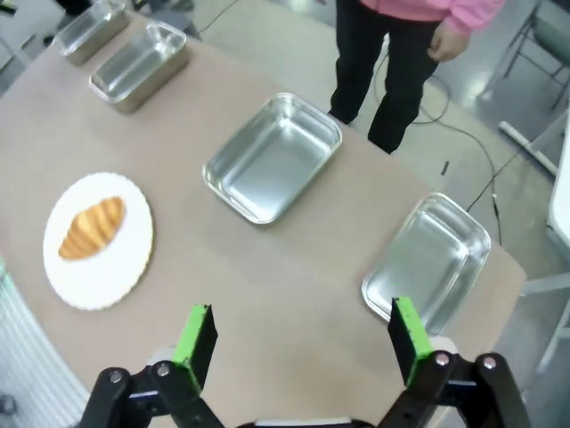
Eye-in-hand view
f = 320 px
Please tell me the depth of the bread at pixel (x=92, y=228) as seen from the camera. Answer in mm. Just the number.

419

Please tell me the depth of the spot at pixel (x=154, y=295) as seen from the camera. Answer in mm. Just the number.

432

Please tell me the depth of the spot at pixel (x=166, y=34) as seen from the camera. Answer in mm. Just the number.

528

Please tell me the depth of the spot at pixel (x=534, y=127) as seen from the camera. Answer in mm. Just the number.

1503

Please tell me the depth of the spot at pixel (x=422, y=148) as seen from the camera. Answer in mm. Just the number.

1477

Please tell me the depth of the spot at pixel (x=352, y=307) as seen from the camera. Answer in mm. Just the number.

421

